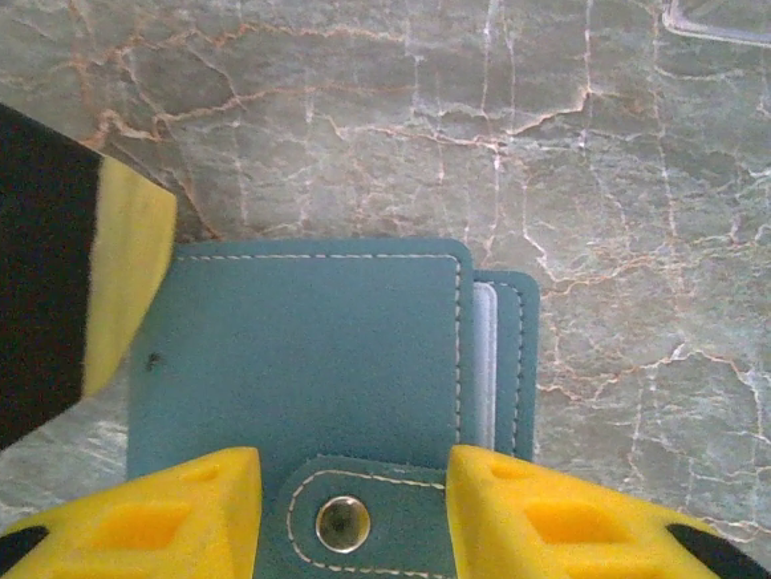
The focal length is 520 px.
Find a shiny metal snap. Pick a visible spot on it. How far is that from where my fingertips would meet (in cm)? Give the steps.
Where the fingertips would meet: at (353, 469), depth: about 9.3 cm
Shiny metal snap: at (341, 518), depth: about 9.5 cm
Forward = object depth - fingertip depth = 9.5 - 9.3 = 0.2 cm
Right of the fingertips: about -0.2 cm
Down from the fingertips: about 1.0 cm
Distance = sqrt(forward^2 + right^2 + down^2) = sqrt(0.2^2 + (-0.2)^2 + 1.0^2) = 1.0 cm
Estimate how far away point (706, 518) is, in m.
0.11
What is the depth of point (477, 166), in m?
0.11
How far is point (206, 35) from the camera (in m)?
0.12
